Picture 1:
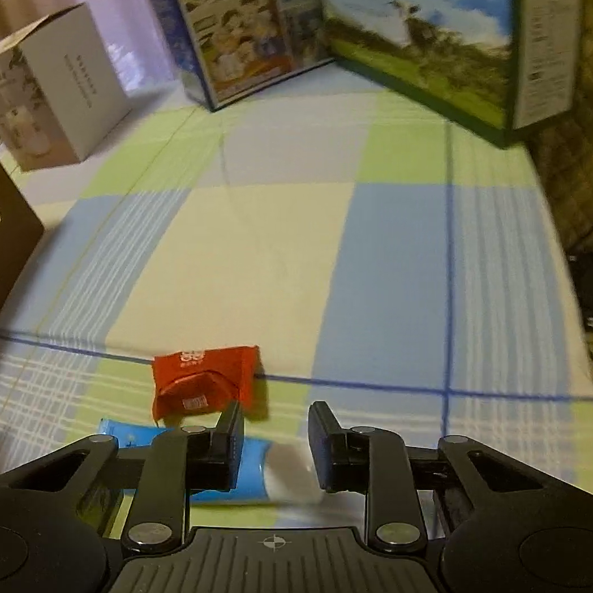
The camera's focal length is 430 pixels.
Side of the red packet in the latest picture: left.
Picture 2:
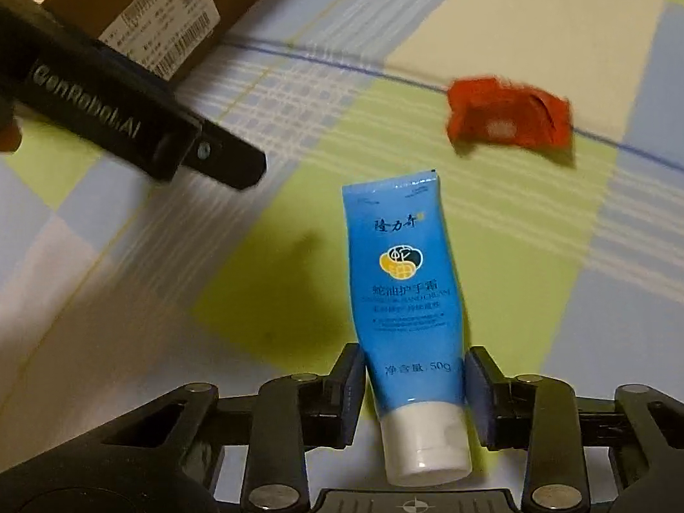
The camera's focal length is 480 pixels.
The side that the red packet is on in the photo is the right.
